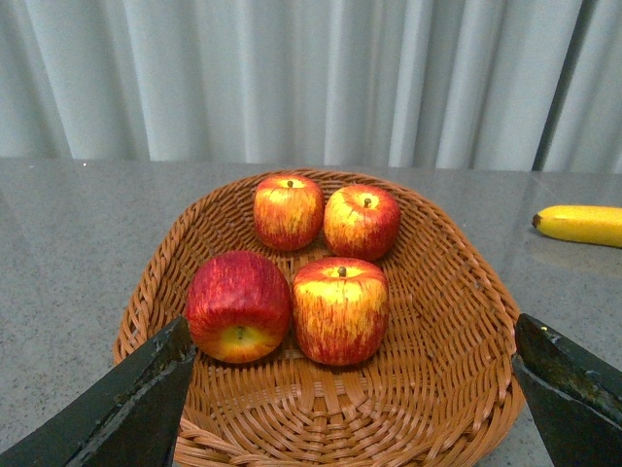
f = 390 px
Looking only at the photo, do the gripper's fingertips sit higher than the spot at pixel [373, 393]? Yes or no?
yes
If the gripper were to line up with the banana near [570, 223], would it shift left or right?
right
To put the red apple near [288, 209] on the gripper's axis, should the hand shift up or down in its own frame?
down
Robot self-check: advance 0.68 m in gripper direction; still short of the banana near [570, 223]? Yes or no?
no
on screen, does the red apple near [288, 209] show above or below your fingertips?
above
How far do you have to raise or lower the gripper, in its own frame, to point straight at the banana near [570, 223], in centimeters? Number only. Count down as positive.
13.1
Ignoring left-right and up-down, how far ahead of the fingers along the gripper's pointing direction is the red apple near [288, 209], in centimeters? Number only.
24.4
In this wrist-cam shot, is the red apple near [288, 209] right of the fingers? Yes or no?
no
